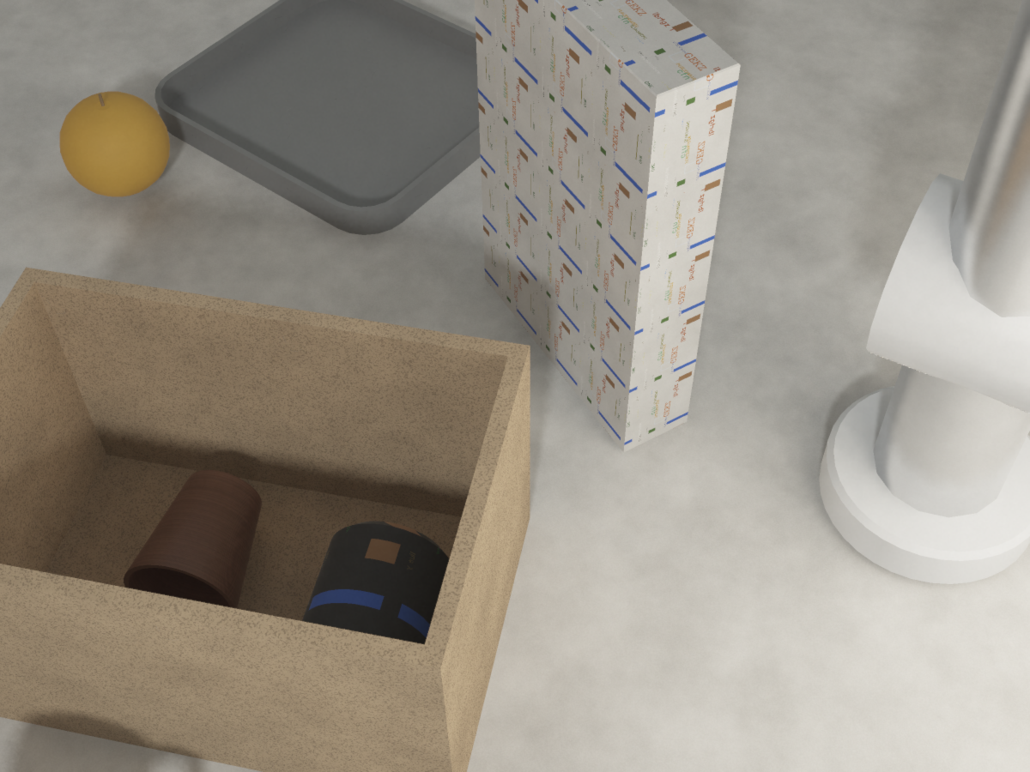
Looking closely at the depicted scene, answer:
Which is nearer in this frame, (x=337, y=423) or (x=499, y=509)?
(x=499, y=509)

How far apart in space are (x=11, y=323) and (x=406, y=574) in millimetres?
264

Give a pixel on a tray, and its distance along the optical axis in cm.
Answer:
(335, 106), 111.7 cm

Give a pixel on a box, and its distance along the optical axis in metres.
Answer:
(604,192), 0.748 metres

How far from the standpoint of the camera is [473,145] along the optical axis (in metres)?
1.061

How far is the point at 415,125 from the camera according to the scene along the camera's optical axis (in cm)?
110.0

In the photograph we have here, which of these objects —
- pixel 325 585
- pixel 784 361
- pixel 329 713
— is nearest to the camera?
pixel 329 713

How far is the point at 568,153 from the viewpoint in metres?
0.770

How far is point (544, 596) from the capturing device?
813 millimetres

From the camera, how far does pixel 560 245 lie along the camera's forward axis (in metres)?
0.835

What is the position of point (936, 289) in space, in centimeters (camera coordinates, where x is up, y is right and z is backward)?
(5.0, 21.9, -67.9)

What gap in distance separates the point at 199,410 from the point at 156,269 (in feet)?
0.727

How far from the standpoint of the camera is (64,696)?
718mm

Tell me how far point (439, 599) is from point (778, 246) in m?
0.503

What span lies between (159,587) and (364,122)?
18.52 inches

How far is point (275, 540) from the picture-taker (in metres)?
0.837

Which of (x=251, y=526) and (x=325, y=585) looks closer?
(x=325, y=585)

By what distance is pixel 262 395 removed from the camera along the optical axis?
791 millimetres

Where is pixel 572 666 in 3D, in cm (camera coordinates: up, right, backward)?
(-16.8, 3.5, -78.2)
